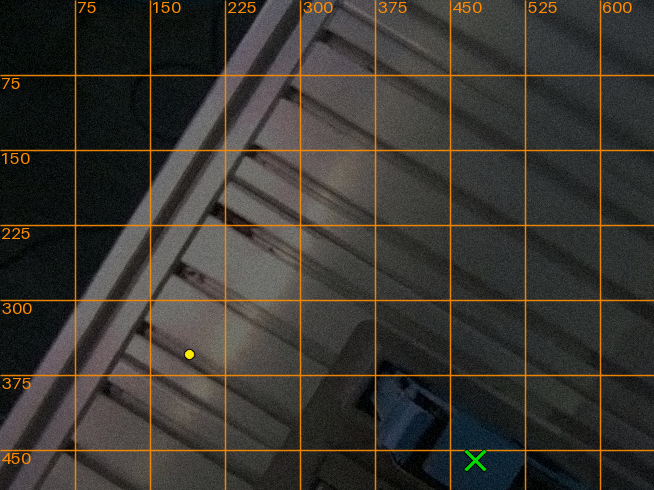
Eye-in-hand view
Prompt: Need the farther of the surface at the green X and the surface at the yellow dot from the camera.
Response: the surface at the yellow dot

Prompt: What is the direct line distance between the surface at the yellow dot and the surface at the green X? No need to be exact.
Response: 21 cm

